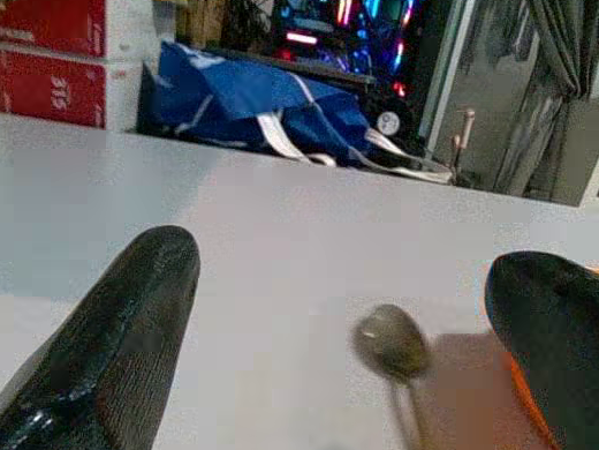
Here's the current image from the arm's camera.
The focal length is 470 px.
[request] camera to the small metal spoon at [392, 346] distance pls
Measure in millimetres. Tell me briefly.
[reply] Its depth is about 271 mm.
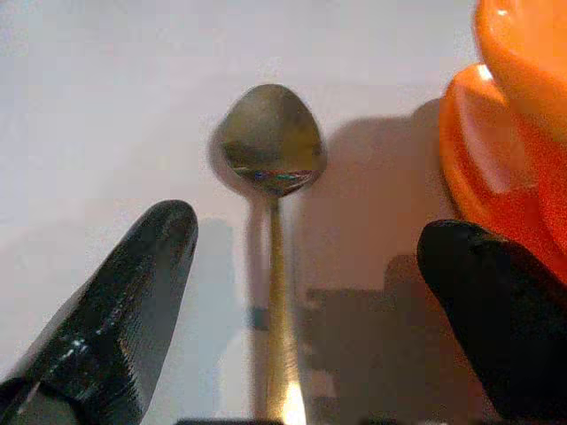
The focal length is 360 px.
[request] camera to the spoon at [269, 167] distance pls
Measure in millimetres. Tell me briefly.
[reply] Its depth is about 123 mm.
